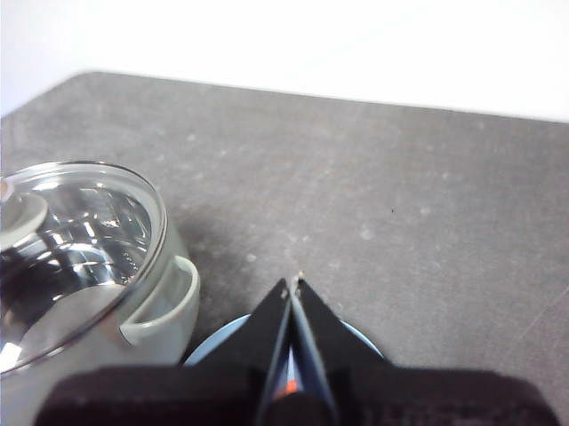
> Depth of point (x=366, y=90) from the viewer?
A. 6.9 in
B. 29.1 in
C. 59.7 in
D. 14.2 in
B.
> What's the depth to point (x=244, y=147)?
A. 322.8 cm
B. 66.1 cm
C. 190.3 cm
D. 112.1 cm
B.
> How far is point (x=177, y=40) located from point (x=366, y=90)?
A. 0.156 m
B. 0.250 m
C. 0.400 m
C.
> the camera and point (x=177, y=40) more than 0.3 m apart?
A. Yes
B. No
A.
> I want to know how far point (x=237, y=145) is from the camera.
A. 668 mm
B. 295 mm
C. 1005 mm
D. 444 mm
A.
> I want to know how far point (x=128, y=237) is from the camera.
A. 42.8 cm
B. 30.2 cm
A.
